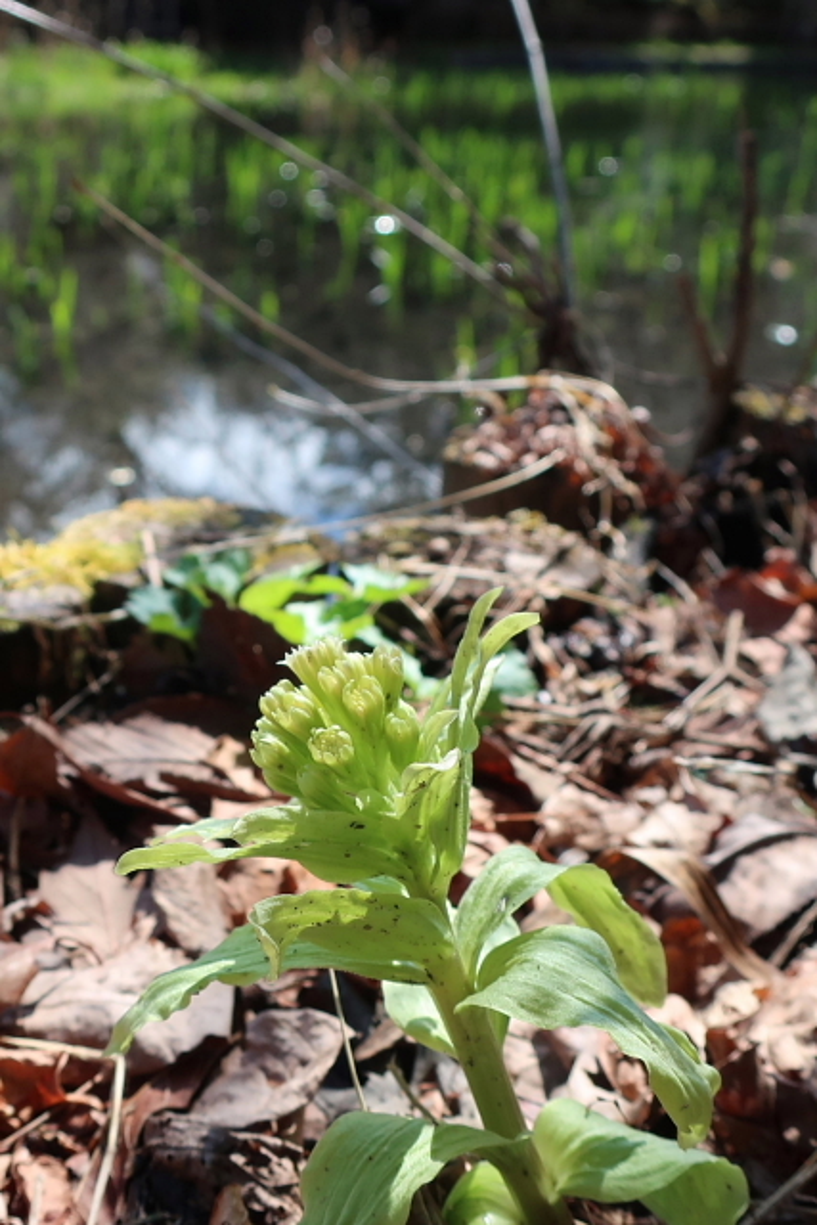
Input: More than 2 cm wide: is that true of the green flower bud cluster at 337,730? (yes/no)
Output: yes
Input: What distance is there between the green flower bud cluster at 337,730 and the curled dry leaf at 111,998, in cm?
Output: 15
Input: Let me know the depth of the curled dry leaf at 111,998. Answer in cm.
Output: 45
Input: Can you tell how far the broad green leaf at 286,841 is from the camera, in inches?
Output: 14
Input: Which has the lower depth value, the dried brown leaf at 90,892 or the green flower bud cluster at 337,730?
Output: green flower bud cluster
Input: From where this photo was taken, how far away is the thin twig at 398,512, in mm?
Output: 674
